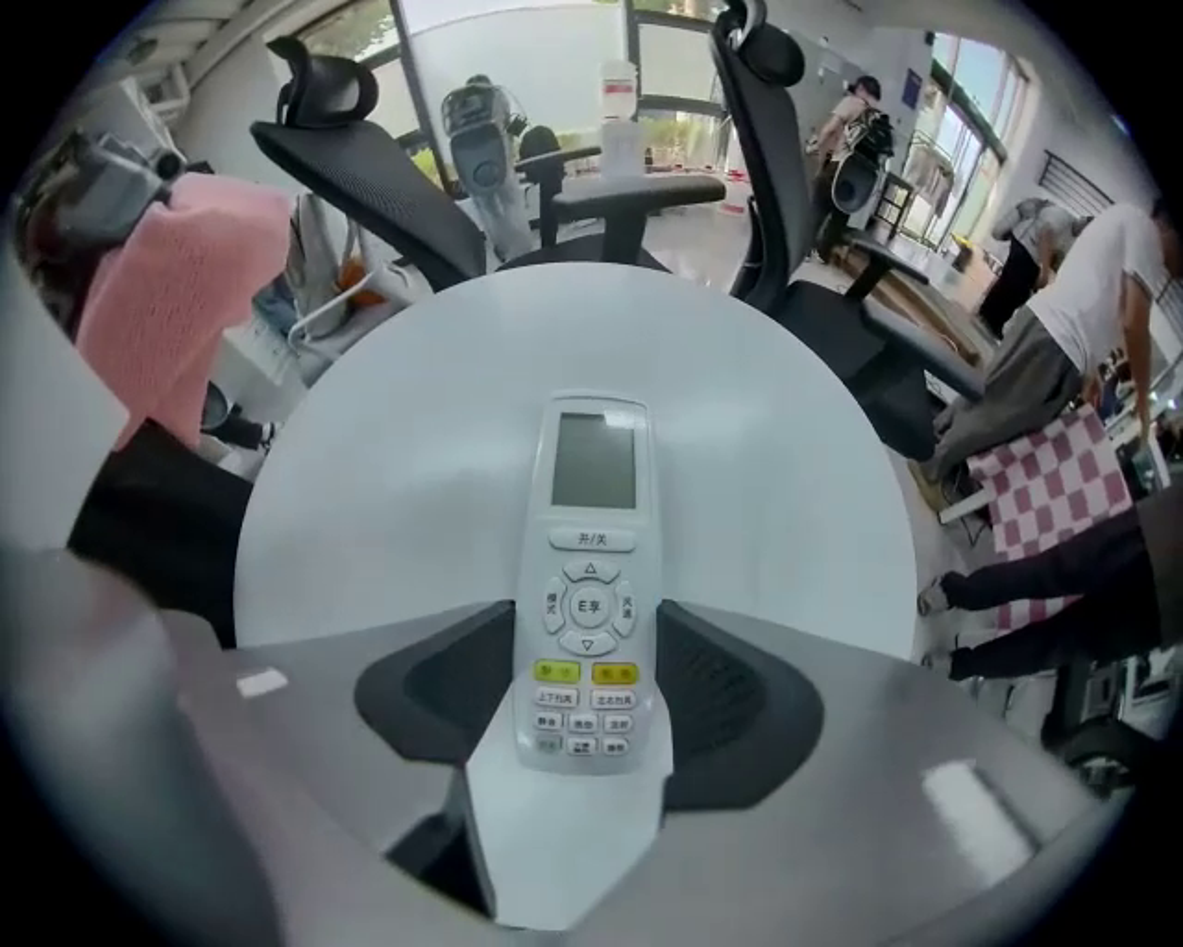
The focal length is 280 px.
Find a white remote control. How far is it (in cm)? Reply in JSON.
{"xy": [585, 626], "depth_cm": 9.5}
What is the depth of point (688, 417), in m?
0.172
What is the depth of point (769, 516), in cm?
14.2
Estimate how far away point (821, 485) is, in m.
0.143
